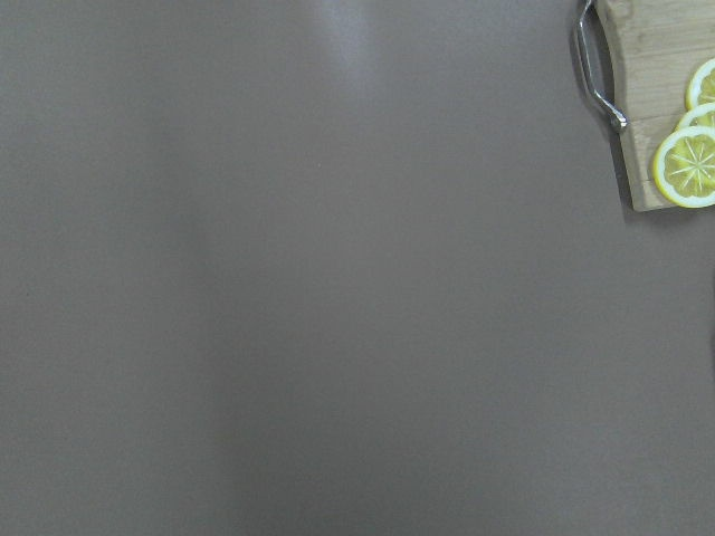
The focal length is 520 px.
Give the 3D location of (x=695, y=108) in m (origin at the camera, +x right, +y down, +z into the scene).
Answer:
(0.239, -0.115, 0.366)

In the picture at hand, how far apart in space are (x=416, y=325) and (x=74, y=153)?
278 millimetres

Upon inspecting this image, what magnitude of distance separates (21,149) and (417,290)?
305 millimetres

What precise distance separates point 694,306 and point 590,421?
0.379ft

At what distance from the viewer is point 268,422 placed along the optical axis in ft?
1.216

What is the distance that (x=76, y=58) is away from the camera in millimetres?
380

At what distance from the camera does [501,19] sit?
390 millimetres

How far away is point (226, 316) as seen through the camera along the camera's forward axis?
374mm

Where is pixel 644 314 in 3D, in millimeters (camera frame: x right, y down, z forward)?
(211, 32, 382)

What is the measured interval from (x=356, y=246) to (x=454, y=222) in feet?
0.241

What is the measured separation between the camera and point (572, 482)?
0.375 m

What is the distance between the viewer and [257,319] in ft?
1.227

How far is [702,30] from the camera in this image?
37.6 centimetres

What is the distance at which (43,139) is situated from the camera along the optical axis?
37.6cm

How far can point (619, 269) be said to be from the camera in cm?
38.3

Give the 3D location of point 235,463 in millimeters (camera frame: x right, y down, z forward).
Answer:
(-87, 137, 369)

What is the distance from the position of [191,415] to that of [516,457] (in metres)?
0.235

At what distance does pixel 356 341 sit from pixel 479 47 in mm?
237
